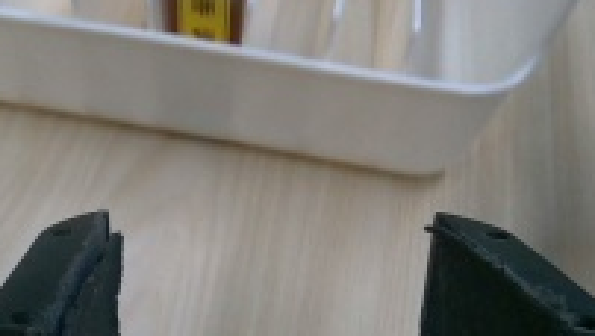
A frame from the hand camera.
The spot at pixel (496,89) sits 7.9 inches from the camera.
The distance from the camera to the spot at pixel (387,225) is 8.8 inches.
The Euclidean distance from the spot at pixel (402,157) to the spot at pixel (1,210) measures 5.4 inches.
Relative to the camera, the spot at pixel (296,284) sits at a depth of 8.0 inches.
